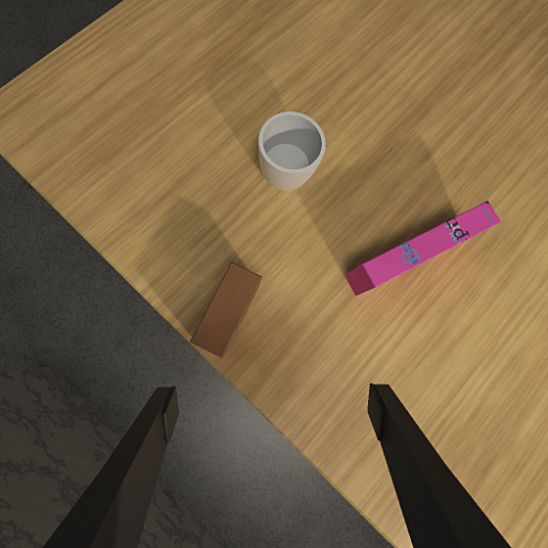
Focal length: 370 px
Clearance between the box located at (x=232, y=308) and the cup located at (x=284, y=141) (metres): 0.08 m
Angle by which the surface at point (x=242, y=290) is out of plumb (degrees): 90 degrees
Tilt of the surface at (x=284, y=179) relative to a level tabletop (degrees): 86 degrees
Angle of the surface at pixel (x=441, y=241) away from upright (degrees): 90 degrees
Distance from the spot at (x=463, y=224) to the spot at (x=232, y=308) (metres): 0.18 m
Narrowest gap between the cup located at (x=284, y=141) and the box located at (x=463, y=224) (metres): 0.08 m
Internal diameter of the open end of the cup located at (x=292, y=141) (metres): 0.05 m
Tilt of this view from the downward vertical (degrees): 12 degrees
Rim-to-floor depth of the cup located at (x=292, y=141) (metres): 0.04 m
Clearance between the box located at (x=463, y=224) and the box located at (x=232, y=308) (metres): 0.07 m
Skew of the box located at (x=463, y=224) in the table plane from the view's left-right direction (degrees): 27 degrees
